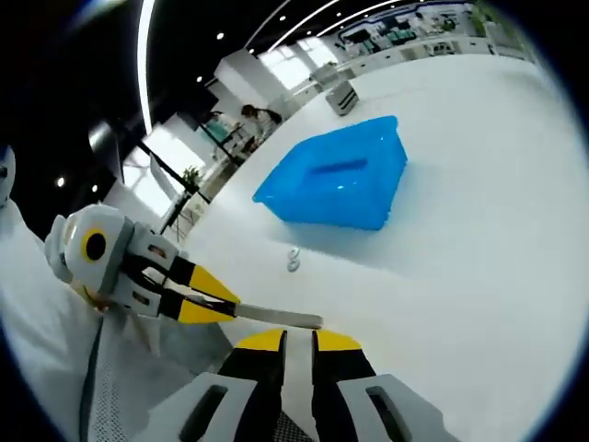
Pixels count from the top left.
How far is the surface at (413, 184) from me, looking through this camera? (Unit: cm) Relative to the camera, the surface at (413, 184) sits at a depth of 15.9 centimeters.
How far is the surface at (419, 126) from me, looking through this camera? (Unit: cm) Relative to the camera, the surface at (419, 126) sits at a depth of 20.2 centimeters.
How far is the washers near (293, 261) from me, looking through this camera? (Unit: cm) Relative to the camera, the washers near (293, 261) sits at a depth of 20.4 centimeters.
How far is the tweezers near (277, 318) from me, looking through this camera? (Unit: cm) Relative to the camera, the tweezers near (277, 318) sits at a depth of 12.9 centimeters.
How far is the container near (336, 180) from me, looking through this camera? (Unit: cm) Relative to the camera, the container near (336, 180) sits at a depth of 24.3 centimeters.
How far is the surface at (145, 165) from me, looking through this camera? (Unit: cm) Relative to the camera, the surface at (145, 165) sits at a depth of 303.1 centimeters.
